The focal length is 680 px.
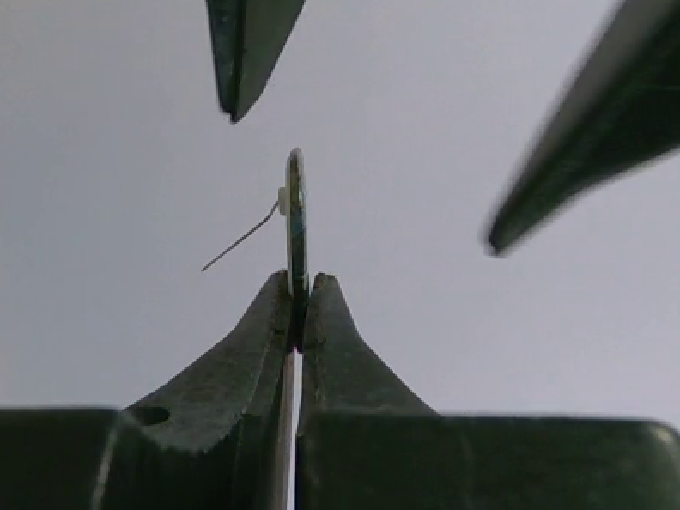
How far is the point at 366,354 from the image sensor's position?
98mm

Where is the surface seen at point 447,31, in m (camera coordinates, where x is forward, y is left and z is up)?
(0.616, -0.100, 0.208)

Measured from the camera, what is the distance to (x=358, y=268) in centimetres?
70.7

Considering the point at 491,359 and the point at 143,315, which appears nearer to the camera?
the point at 143,315

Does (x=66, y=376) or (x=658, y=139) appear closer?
(x=658, y=139)

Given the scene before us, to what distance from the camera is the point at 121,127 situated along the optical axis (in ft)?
2.000

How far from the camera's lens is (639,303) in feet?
2.579

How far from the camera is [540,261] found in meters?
0.732

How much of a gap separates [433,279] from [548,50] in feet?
0.846

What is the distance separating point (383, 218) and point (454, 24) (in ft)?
0.657

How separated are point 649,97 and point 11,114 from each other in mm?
602

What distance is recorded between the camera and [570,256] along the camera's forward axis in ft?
2.433

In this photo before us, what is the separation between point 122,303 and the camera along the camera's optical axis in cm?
67.5

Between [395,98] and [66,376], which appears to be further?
[66,376]

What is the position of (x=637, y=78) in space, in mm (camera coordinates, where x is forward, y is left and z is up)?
(96, -43, 25)

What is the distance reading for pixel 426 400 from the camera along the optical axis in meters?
0.788

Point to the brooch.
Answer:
[297,217]

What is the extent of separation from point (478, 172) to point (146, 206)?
330mm
